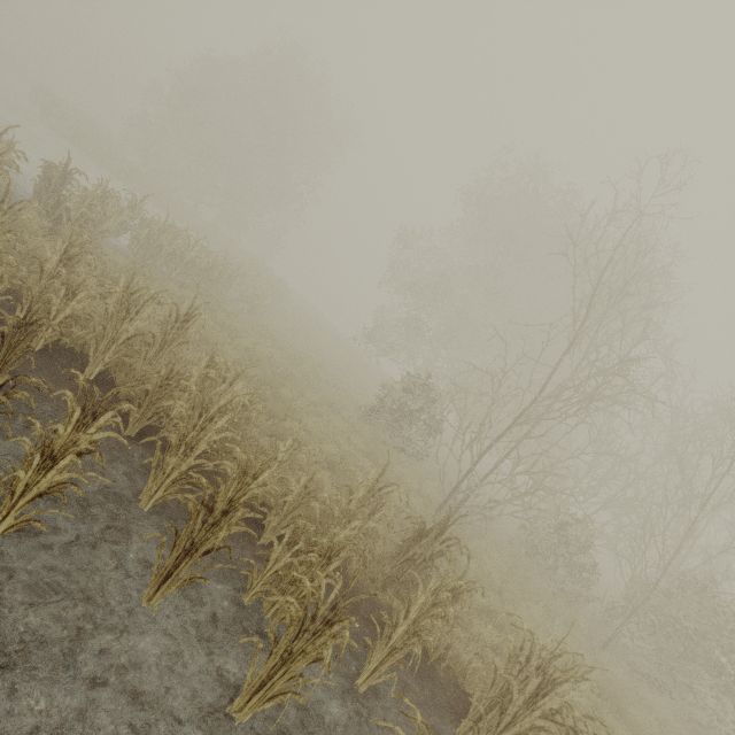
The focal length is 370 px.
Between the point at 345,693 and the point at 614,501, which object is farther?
the point at 614,501

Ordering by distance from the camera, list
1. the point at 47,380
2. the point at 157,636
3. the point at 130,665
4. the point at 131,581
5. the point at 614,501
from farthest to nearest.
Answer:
the point at 614,501 > the point at 47,380 > the point at 131,581 > the point at 157,636 > the point at 130,665

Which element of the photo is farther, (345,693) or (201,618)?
(345,693)

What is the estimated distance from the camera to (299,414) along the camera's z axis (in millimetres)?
10266

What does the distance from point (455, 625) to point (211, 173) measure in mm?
32493

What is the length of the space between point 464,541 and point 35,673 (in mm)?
9674

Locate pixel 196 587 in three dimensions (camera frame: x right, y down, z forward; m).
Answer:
(-1.93, 2.48, 4.15)

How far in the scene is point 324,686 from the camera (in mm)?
4195

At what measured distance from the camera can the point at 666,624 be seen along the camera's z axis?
1084cm

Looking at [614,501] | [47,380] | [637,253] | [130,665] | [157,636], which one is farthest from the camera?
[614,501]

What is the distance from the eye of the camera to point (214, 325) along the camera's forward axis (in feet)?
37.7

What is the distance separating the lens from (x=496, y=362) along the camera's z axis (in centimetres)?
2614

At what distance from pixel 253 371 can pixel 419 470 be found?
6.43m

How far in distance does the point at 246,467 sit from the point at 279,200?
1275 inches

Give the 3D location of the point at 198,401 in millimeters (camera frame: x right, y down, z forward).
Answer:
(-3038, 608, 6590)

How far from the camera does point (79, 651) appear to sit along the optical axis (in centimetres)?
301

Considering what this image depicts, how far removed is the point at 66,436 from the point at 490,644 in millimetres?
7641

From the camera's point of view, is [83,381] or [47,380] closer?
[83,381]

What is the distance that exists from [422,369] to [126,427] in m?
20.9

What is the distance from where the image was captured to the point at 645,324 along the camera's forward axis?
906 centimetres

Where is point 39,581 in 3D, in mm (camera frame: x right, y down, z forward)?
(-2873, 1877, 3221)

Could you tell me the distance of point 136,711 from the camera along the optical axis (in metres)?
2.95
